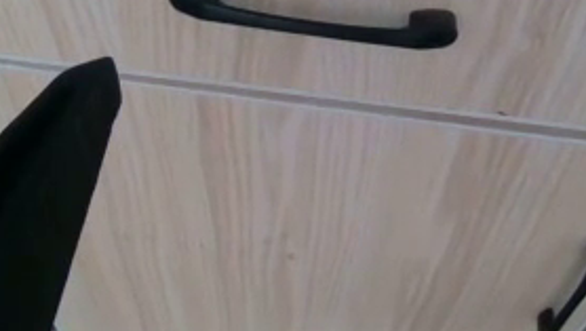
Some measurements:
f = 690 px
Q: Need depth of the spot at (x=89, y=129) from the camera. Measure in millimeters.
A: 119 millimeters.
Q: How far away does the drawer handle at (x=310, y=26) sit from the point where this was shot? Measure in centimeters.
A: 28.0 centimeters.
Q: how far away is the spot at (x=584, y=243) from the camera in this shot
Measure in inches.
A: 16.2 inches.
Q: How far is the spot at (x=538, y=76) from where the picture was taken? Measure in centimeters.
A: 30.8 centimeters.
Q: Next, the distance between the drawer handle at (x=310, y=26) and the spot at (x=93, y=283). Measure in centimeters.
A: 35.4 centimeters.
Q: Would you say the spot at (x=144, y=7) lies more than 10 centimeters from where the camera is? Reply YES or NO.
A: YES.
